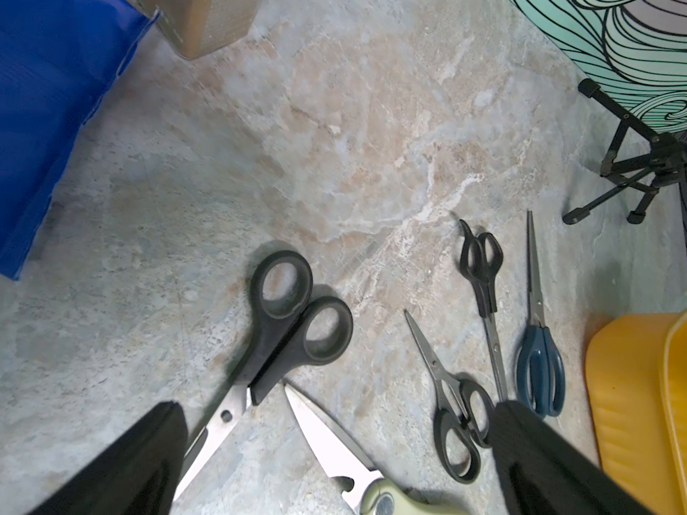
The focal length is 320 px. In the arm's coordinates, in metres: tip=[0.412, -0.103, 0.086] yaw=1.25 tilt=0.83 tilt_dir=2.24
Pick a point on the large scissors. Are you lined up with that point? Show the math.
Large scissors: pixel (282, 349)
Going straight down, the gripper lands at: (262, 373)
Error right in the image ≈ 0.009 m
Error up in the image ≈ 0.009 m
Image right, in the arm's axes = (cos(yaw), sin(yaw)) = (cos(1.25), sin(1.25)) = (0.315, 0.949)
Image up, in the arm's axes = (-sin(yaw), cos(yaw)) = (-0.949, 0.315)
Move = error right × image right + error up × image up = 0.009 × (0.315, 0.949) + 0.009 × (-0.949, 0.315) = (-0.006, 0.011) m
Goal = tip + move = (0.412, -0.103) + (-0.006, 0.011) = (0.406, -0.092) m
Length of the move = √((-0.006)² + 0.011²) = 0.013 m
Lined up (within 0.02 m)? 0.013 < 0.02, so yes
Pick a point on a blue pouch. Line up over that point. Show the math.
Blue pouch: pixel (13, 37)
Going straight down, the gripper lands at: (262, 373)
Error right in the image ≈ -0.098 m
Error up in the image ≈ 0.114 m
Image right, in the arm's axes = (cos(yaw), sin(yaw)) = (cos(1.25), sin(1.25)) = (0.315, 0.949)
Image up, in the arm's axes = (-sin(yaw), cos(yaw)) = (-0.949, 0.315)
Move = error right × image right + error up × image up = -0.098 × (0.315, 0.949) + 0.114 × (-0.949, 0.315) = (-0.139, -0.057) m
Goal = tip + move = (0.412, -0.103) + (-0.139, -0.057) = (0.273, -0.160) m
Length of the move = √((-0.139)² + (-0.057)²) = 0.150 m
Lined up already (within 0.02 m)? 0.150 ≥ 0.02, so no
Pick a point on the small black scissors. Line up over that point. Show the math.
Small black scissors: pixel (458, 422)
Going straight down, the gripper lands at: (262, 373)
Error right in the image ≈ 0.144 m
Error up in the image ≈ -0.045 m
Image right, in the arm's axes = (cos(yaw), sin(yaw)) = (cos(1.25), sin(1.25)) = (0.315, 0.949)
Image up, in the arm's axes = (-sin(yaw), cos(yaw)) = (-0.949, 0.315)
Move = error right × image right + error up × image up = 0.144 × (0.315, 0.949) + (-0.045) × (-0.949, 0.315) = (0.088, 0.122) m
Goal = tip + move = (0.412, -0.103) + (0.088, 0.122) = (0.500, 0.019) m
Length of the move = √(0.088² + 0.122²) = 0.150 m
Lined up already (within 0.02 m)? 0.150 ≥ 0.02, so no
